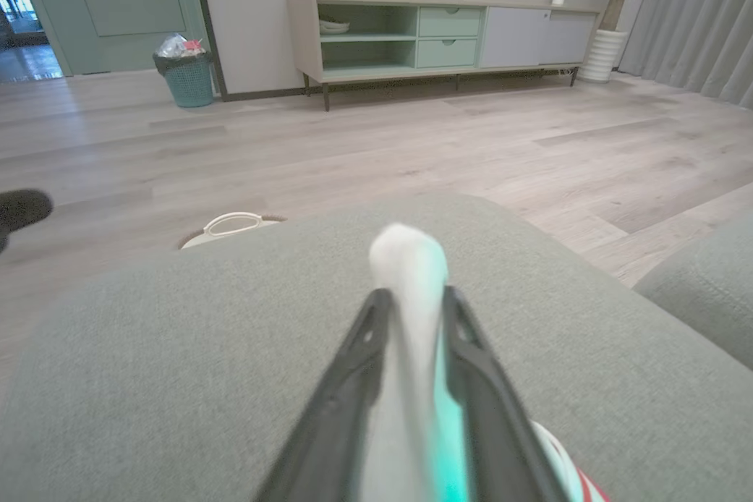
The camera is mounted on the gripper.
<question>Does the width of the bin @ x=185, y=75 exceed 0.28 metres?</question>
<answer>no</answer>
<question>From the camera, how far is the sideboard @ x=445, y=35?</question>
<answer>roughly 1.95 metres</answer>
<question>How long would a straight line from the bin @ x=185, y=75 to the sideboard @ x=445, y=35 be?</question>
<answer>roughly 1.36 metres</answer>
